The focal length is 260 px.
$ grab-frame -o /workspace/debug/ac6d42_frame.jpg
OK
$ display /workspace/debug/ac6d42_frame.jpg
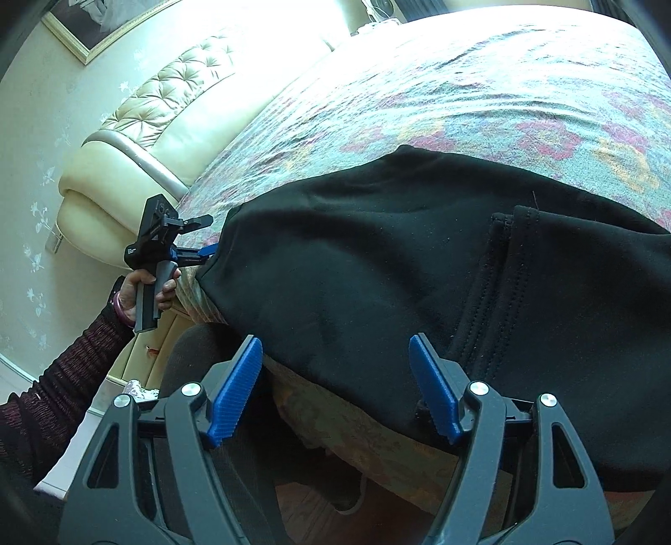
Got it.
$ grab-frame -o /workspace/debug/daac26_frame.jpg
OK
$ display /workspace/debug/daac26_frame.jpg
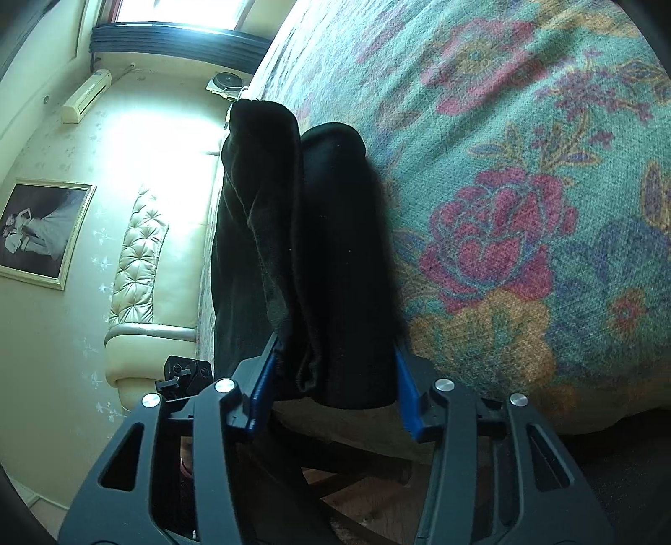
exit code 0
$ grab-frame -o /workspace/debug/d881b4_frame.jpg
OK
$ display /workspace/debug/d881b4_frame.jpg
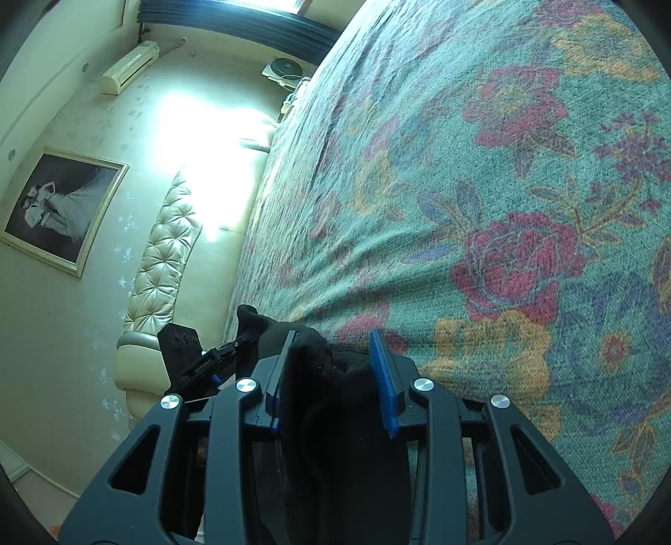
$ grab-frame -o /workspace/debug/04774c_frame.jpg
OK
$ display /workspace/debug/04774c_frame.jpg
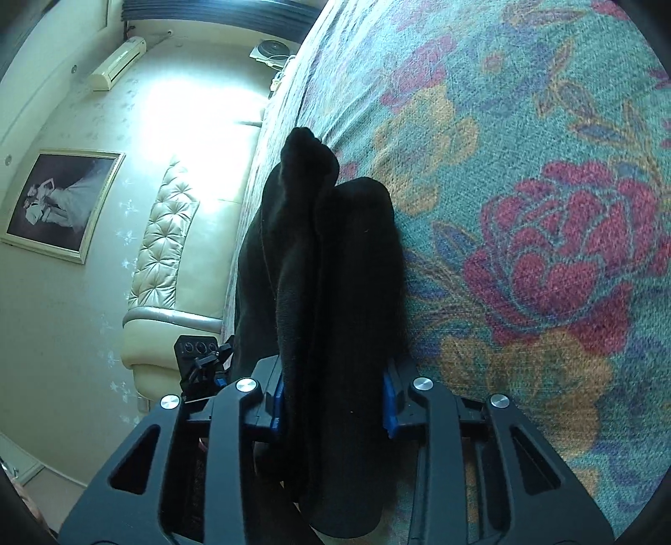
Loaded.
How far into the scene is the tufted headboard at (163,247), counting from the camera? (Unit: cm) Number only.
116.2
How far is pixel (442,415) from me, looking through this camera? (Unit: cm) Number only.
6.0
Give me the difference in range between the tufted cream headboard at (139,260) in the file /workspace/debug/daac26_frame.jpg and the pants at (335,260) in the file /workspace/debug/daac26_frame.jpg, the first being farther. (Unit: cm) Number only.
107.1
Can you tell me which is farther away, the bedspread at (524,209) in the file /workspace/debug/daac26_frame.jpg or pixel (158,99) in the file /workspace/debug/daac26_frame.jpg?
pixel (158,99) in the file /workspace/debug/daac26_frame.jpg
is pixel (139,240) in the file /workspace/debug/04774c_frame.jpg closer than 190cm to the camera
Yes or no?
Yes.
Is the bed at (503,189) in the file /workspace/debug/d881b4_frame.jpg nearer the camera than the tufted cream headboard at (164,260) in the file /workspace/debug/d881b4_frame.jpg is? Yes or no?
Yes.
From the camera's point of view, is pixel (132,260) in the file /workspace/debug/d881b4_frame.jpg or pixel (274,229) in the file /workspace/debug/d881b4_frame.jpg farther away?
pixel (132,260) in the file /workspace/debug/d881b4_frame.jpg
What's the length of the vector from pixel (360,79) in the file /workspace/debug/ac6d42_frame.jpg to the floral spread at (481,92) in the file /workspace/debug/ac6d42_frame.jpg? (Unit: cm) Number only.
42.6
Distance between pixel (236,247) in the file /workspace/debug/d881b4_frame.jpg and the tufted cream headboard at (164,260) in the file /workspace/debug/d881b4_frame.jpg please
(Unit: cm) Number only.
41.6
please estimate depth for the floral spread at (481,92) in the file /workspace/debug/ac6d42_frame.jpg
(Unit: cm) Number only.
28.2
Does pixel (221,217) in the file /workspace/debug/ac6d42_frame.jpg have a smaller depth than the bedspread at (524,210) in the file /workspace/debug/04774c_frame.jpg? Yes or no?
No.
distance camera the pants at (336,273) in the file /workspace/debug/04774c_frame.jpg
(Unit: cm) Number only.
10.2
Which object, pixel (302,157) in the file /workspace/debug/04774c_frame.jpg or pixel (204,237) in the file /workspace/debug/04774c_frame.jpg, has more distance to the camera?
pixel (204,237) in the file /workspace/debug/04774c_frame.jpg
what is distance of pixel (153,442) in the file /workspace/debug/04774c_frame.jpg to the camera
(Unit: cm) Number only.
4.9
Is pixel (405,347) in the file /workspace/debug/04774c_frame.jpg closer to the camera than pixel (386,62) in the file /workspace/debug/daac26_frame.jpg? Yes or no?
Yes.
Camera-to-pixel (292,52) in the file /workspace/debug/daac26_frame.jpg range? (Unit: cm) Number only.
44.6
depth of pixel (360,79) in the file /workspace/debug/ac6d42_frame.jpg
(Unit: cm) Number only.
57.7
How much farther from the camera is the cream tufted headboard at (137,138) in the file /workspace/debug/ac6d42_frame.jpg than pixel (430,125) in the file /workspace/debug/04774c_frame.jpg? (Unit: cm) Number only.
59.4
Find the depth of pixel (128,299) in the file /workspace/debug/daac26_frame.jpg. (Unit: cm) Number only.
108.7
